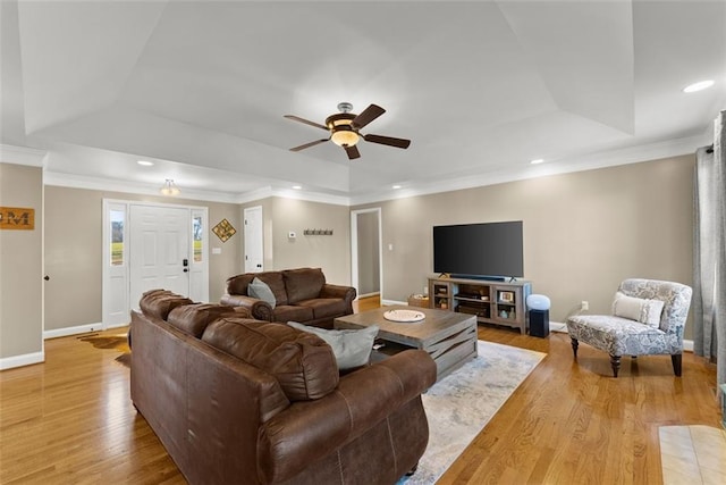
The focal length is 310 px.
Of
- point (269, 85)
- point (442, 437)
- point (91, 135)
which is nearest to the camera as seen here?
point (442, 437)

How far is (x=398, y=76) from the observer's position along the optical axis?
2.52 metres

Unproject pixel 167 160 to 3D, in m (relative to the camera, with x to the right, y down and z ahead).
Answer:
(-2.45, -1.02, 3.95)

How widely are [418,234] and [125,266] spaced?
16.9 ft

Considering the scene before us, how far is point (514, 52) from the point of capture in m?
2.22

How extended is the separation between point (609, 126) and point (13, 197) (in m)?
6.58

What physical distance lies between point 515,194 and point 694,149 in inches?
76.5

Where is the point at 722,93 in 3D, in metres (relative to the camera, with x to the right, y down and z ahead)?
(2.89, -1.20, 2.54)

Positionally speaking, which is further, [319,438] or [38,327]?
[38,327]

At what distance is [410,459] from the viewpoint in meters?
1.61

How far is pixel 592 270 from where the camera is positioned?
4195mm

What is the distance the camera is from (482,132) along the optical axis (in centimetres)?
374

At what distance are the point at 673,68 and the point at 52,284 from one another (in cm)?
731

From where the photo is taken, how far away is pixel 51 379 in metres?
3.11

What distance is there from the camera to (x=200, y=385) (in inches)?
56.4

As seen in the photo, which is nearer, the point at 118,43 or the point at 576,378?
the point at 118,43

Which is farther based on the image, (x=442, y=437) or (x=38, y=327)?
(x=38, y=327)

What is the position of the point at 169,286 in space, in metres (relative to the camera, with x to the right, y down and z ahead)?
(-3.55, 0.81, 5.78)

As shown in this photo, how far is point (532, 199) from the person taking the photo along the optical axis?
4.73 m

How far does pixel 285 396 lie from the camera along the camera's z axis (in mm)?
1175

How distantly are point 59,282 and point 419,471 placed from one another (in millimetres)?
5636

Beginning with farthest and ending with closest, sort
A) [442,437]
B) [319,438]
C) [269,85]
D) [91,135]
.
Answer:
[91,135] → [269,85] → [442,437] → [319,438]

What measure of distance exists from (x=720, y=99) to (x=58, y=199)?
25.6 ft
